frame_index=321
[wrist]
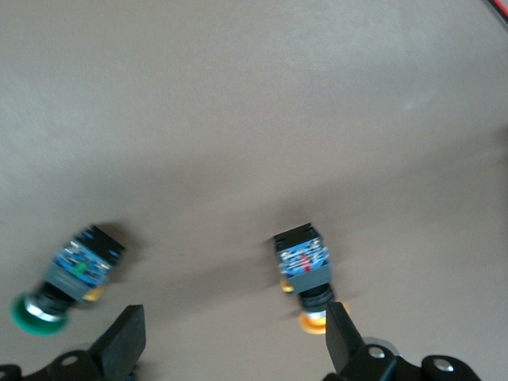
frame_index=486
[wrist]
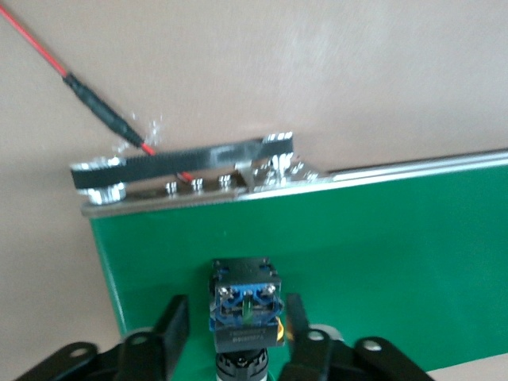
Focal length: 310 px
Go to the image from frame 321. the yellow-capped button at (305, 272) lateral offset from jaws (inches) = right 1.8
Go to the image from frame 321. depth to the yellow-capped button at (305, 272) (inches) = 8.8
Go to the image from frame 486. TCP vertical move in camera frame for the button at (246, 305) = up
